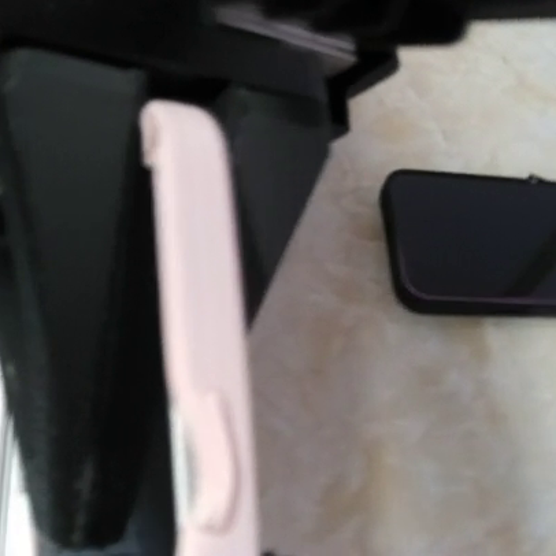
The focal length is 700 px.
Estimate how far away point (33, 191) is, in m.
0.09
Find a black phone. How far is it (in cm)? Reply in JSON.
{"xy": [534, 247], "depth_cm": 31.2}
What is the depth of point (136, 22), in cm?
10.1
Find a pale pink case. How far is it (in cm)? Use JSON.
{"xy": [184, 144], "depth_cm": 9.5}
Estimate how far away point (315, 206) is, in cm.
33.3
